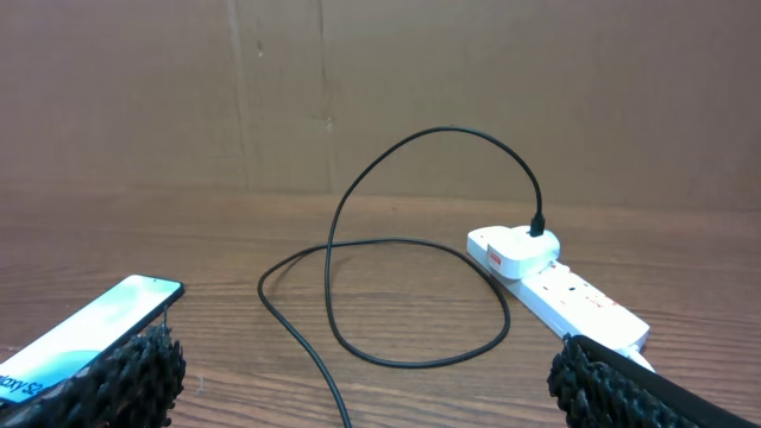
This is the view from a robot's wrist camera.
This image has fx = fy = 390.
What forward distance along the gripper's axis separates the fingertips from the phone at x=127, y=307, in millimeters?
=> 235
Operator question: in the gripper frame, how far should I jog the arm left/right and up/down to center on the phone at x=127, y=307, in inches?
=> left by 9.9, down by 6.8
